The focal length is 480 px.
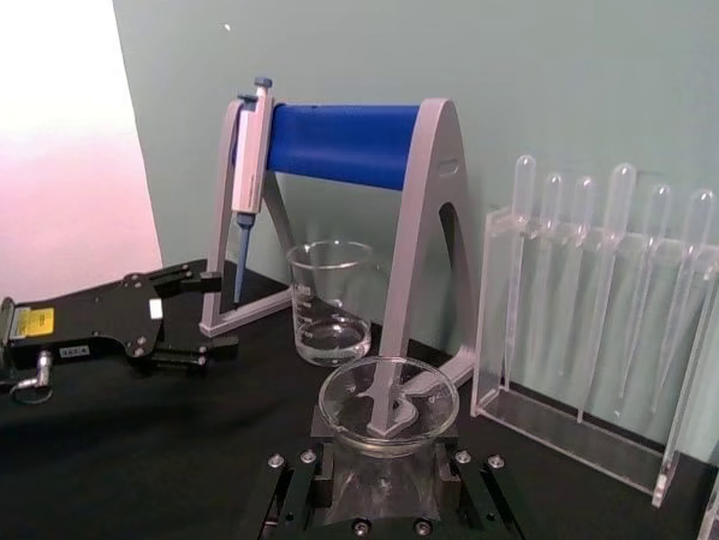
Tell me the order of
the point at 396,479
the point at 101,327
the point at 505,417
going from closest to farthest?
1. the point at 396,479
2. the point at 101,327
3. the point at 505,417

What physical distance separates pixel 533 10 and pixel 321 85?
26.6 cm

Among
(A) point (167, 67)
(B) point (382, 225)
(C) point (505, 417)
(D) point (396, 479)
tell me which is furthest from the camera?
(A) point (167, 67)

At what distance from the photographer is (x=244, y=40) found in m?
0.645

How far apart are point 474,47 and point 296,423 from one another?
1.209 ft

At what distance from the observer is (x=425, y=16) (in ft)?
1.443

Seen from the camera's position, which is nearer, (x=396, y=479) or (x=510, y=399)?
(x=396, y=479)

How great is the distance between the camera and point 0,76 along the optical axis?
2.625 ft

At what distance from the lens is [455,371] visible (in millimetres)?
471

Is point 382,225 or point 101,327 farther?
point 382,225

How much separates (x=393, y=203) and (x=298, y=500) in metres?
0.434

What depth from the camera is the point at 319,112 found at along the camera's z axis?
0.444m

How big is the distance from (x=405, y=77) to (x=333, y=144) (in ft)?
0.376

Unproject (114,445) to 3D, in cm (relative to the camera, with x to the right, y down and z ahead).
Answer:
(-20.8, 14.9, 39.9)

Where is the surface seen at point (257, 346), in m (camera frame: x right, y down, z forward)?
(-0.118, 0.090, 0.550)

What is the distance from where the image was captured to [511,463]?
14.57 inches

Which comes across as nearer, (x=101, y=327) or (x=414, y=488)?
(x=414, y=488)

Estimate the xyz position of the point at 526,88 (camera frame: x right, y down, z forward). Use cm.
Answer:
(13.9, -15.1, 39.3)

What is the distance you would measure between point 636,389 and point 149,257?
0.982 meters

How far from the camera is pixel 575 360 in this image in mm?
417

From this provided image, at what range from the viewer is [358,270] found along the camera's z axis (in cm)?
47.8

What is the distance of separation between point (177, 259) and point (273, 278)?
0.380 m

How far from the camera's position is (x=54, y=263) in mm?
933
